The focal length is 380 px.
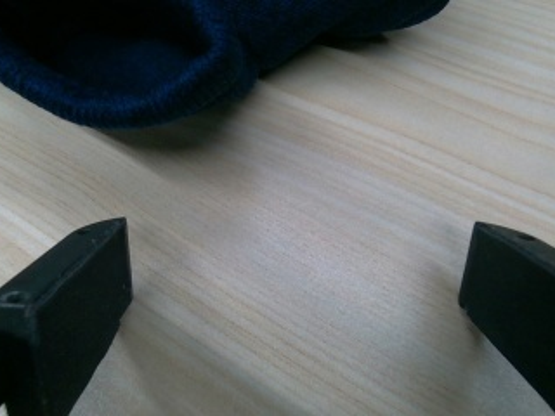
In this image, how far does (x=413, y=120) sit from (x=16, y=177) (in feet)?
0.431

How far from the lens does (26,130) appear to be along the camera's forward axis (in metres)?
0.122

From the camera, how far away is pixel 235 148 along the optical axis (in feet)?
0.403

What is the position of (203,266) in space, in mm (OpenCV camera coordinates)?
(-21, 16, 104)

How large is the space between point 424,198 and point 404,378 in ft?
0.172

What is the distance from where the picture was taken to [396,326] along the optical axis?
0.099 metres

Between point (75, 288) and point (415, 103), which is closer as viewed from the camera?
point (75, 288)

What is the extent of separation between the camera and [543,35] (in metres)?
0.155

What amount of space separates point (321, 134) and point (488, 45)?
3.22 inches

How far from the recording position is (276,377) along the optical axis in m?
0.092

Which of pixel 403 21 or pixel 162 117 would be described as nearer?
pixel 162 117

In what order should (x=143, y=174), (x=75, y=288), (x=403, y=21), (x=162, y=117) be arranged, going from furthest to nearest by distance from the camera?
(x=403, y=21) → (x=143, y=174) → (x=162, y=117) → (x=75, y=288)

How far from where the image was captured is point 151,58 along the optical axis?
0.419 feet

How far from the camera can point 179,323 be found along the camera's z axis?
0.096 meters

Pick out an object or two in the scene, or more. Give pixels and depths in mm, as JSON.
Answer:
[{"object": "garment", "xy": [125, 59], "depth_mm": 127}]

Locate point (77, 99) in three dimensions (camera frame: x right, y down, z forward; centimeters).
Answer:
(-4.8, -2.6, 8.7)

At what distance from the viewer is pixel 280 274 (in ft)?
0.340

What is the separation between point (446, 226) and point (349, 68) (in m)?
0.068
